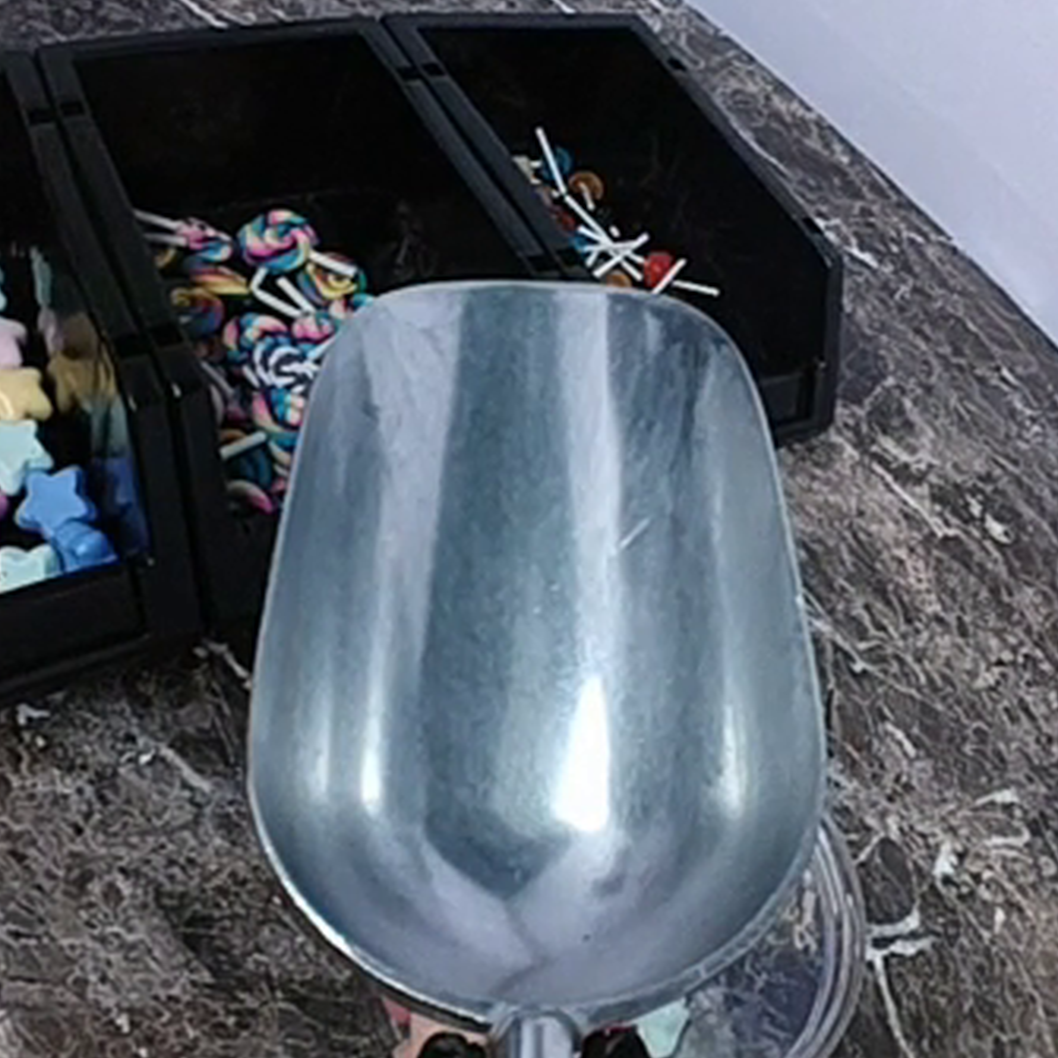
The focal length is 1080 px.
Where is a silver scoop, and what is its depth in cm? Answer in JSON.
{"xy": [538, 724], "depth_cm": 11.8}
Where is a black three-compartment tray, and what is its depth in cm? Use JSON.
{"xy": [383, 131], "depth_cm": 34.9}
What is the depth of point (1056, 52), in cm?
50.0
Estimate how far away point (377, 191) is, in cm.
37.1
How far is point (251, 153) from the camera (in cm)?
35.2
